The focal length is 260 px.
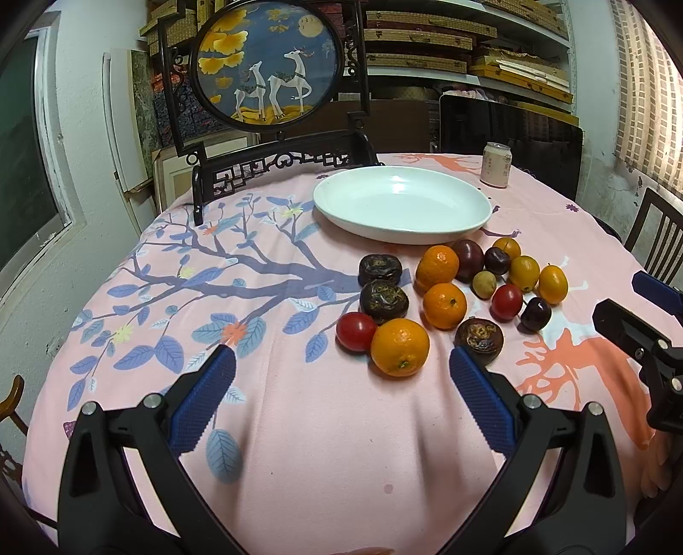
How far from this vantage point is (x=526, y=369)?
0.160 m

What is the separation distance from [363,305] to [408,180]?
0.316 metres

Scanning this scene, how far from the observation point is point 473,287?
23.1 cm

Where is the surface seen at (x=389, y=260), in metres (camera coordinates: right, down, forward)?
(0.046, -0.010, 0.251)

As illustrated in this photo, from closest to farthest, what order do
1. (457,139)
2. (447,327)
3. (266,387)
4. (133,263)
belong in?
(266,387) < (447,327) < (133,263) < (457,139)

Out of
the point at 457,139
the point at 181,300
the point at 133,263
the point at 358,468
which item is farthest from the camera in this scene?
the point at 457,139

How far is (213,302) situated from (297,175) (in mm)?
381

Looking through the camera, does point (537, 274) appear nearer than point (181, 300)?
Yes

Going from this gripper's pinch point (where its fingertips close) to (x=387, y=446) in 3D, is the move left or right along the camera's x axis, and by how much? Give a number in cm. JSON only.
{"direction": "right", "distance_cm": 2.8}

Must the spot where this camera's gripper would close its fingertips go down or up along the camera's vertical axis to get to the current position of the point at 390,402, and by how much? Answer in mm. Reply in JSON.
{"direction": "down", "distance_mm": 53}

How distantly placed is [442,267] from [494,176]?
0.385 metres

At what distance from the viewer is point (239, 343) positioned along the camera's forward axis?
202 millimetres

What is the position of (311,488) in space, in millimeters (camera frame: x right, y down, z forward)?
(-17, 127, 113)

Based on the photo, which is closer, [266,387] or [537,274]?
[266,387]

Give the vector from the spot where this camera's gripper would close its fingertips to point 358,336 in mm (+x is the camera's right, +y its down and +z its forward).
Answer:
(12, 12, 52)

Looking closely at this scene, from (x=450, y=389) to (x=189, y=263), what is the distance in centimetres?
33.1

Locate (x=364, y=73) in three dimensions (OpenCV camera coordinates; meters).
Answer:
(0.049, -0.420, 0.441)

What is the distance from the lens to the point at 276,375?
0.585ft

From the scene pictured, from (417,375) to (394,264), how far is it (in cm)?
10.9

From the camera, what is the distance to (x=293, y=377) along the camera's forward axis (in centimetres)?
17.7

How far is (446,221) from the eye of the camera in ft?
1.101

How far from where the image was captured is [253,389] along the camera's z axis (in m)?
0.168

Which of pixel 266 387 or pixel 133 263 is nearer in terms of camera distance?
pixel 266 387

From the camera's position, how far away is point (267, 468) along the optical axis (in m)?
0.122

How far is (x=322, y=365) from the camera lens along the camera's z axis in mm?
184

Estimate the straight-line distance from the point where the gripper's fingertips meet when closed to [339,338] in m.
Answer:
0.062

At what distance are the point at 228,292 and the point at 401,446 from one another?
21.7cm
